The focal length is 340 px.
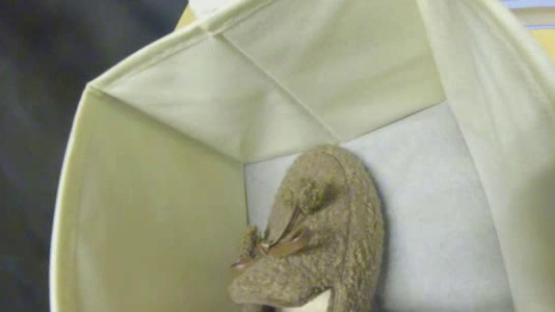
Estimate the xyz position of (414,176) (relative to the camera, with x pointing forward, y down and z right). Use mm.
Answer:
(221, 14, 94)

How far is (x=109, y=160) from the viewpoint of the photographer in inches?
7.24

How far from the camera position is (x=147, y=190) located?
0.658ft

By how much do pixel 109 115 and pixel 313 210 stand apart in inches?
5.50

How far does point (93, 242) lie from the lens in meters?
0.155

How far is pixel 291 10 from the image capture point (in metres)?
0.143

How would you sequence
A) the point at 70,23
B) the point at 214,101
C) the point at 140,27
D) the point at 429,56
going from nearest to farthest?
the point at 429,56, the point at 214,101, the point at 70,23, the point at 140,27

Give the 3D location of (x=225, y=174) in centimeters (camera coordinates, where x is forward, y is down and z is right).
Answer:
(27.9, 1.6, -4.3)

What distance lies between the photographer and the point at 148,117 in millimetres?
220

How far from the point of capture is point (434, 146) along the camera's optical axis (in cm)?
21.8

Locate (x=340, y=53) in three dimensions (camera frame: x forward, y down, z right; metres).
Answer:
(0.174, -0.064, 0.032)

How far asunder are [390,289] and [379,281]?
0.033 ft

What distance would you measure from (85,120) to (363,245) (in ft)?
0.575

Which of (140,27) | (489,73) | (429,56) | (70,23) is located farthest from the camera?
(140,27)

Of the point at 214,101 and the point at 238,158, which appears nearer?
the point at 214,101

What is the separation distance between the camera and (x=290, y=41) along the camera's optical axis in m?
0.162

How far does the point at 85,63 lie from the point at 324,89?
20.22 inches

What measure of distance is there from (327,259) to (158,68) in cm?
14.6

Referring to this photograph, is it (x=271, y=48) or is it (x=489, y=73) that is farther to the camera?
(x=271, y=48)

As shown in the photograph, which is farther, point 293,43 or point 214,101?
point 214,101

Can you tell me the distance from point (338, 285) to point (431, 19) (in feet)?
0.505

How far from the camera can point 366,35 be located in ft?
0.531

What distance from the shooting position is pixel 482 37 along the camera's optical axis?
0.090m
